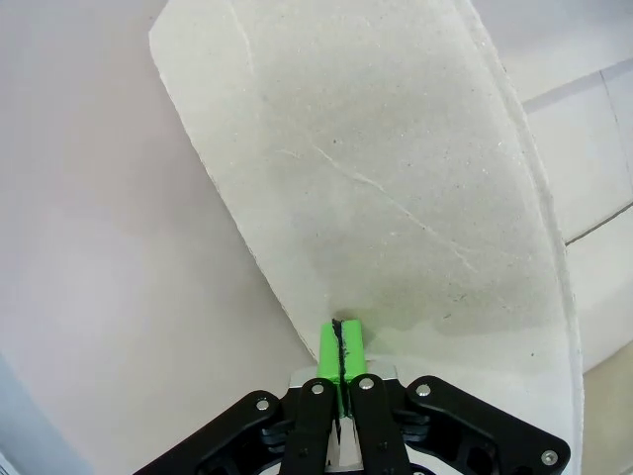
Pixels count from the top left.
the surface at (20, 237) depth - 9.0 in
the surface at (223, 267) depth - 8.6 in
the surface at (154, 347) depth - 9.5 in
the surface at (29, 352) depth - 10.5 in
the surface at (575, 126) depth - 6.8 in
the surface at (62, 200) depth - 8.5 in
